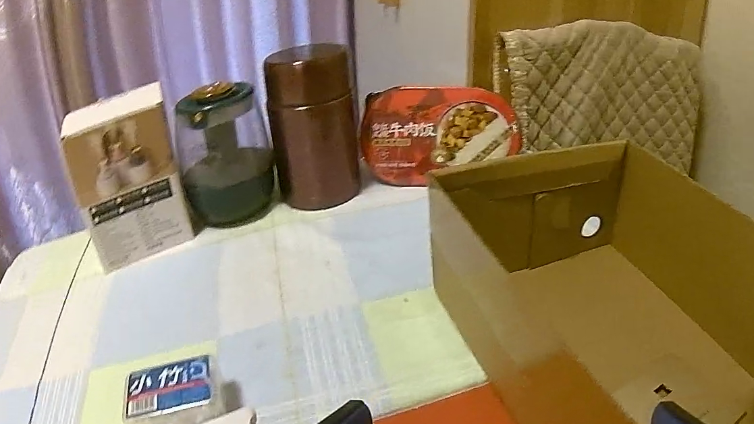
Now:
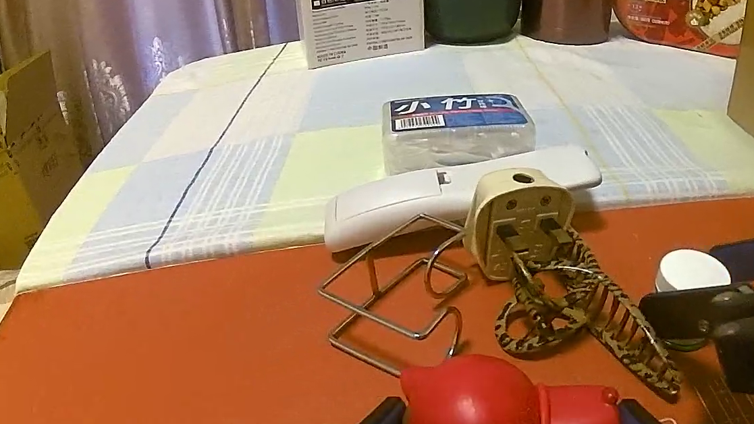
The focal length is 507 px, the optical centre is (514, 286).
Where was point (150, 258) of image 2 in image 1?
out of view
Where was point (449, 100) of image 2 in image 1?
[165, 372]
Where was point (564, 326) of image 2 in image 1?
out of view
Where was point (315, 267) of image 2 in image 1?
out of view
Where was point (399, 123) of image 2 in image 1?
[130, 408]
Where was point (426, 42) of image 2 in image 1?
[195, 231]
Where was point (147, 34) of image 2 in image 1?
[5, 164]
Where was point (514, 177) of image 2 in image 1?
out of view
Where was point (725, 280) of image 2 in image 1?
out of view
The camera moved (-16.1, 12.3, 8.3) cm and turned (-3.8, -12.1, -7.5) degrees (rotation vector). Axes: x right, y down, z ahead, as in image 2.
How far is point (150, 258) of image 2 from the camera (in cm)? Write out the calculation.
In image 1: out of view, so can't triangulate
Depth ≈ 23.9 cm
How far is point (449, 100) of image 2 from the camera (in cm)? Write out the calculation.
In image 1: (165, 372)
Lens distortion: too large to triangulate
Depth ≈ 28.6 cm
